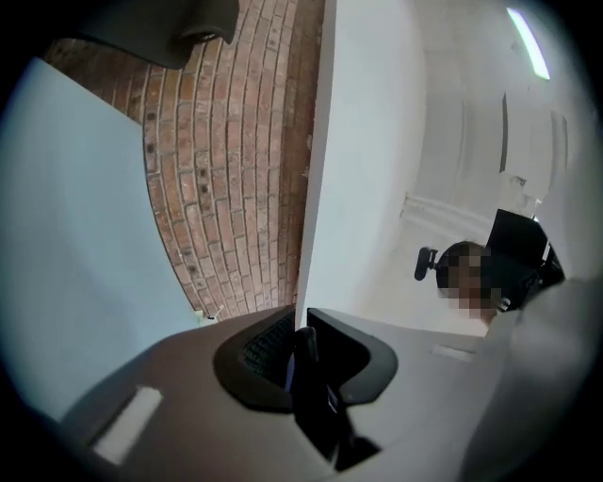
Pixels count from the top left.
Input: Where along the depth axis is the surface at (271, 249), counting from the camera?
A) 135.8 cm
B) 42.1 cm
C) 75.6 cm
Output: C
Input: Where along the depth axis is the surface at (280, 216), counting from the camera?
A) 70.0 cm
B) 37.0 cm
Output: A
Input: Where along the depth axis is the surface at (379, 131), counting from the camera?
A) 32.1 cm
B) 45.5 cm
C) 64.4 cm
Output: C
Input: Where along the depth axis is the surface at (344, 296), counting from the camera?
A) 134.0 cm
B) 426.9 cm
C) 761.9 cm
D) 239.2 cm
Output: A
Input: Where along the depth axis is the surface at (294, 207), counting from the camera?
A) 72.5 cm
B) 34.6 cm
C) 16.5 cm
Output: A
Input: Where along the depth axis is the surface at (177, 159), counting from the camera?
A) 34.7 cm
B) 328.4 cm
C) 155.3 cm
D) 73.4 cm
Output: A
